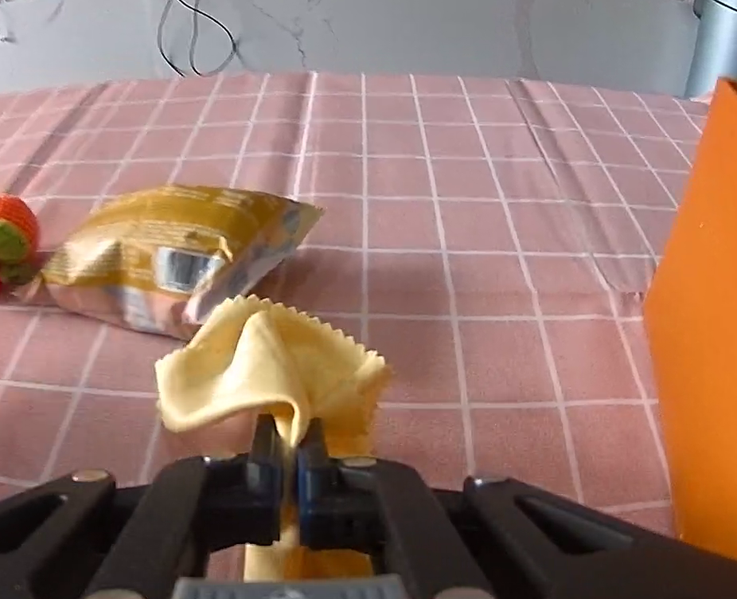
Find the distance between pixel [134, 17] and the camera. No need to be exact. In this image, the depth of pixel [134, 17] is roughly 1271 millimeters.
From where this photo was taken, how far away is pixel [37, 40]? No need to be exact. The camera depth at pixel [37, 40] is 1286 millimeters.
In this image, is pixel [286, 135] over 500 millimeters away from the camera? nope
When you look at this picture and think about how far things are from the camera, which would you say is nearer, pixel [175, 111] or pixel [618, 265]? Of pixel [175, 111] and pixel [618, 265], the camera is closer to pixel [618, 265].
Tell me if pixel [411, 457] is nearer to the camera than 83 millimeters. nope
Please tell me the depth of pixel [0, 284] as seen from the camera. No need to be exact. The z-distance from the camera to pixel [0, 284] is 251 millimeters.
